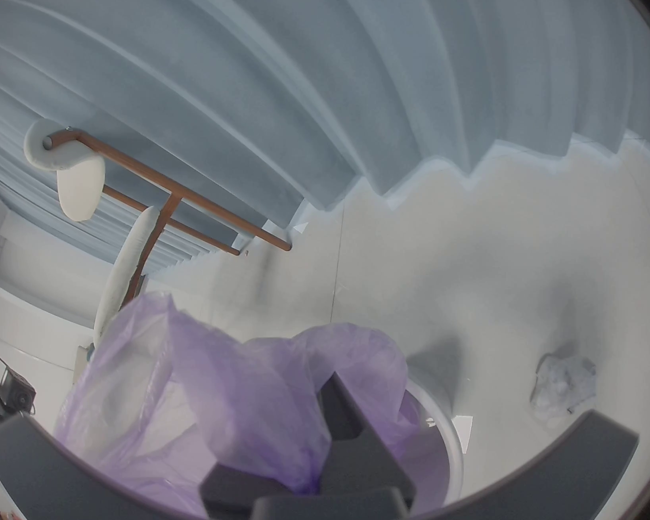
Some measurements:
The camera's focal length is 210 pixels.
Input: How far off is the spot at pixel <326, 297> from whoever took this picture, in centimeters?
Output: around 53.3 cm
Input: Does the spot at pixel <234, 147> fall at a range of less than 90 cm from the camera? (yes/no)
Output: yes
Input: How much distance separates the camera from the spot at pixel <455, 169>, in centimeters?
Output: around 44.2 cm
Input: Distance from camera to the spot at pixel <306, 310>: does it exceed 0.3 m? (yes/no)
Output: yes
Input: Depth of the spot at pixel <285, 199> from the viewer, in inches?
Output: around 25.6 in
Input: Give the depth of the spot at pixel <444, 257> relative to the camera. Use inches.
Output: around 15.6 in
